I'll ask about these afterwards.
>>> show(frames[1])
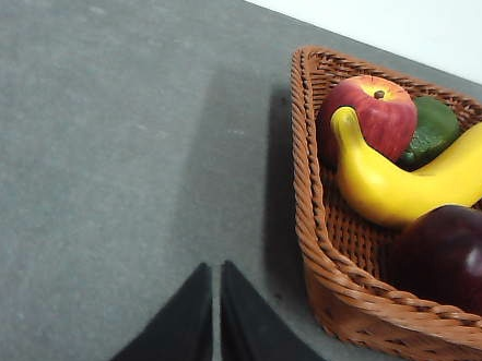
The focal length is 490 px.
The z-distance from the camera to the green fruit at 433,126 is 39.4 cm.
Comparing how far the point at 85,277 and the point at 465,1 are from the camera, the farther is the point at 465,1.
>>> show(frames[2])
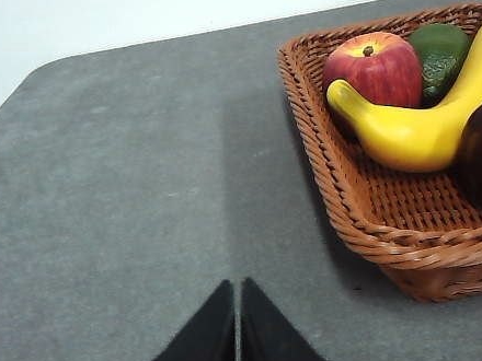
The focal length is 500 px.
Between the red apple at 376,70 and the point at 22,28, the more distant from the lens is the point at 22,28.
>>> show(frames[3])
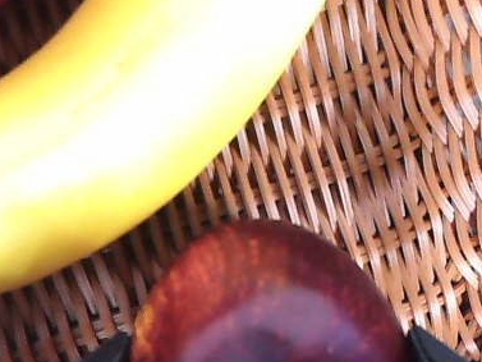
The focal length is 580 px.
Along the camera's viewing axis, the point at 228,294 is 10.2 cm out.
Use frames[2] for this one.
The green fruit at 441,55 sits 36.6 cm from the camera.
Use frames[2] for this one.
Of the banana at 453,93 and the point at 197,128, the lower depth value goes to the banana at 453,93.
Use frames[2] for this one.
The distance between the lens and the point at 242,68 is 56.8 cm.
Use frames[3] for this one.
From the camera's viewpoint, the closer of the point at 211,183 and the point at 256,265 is the point at 256,265.
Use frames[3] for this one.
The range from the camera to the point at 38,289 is 15.3 cm.
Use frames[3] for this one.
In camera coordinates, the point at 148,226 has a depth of 15.5 cm.
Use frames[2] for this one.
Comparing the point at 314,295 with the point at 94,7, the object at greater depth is the point at 94,7.
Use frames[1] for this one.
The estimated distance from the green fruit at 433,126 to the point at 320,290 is 20.5 cm.
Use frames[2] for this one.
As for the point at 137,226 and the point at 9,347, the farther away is the point at 137,226.
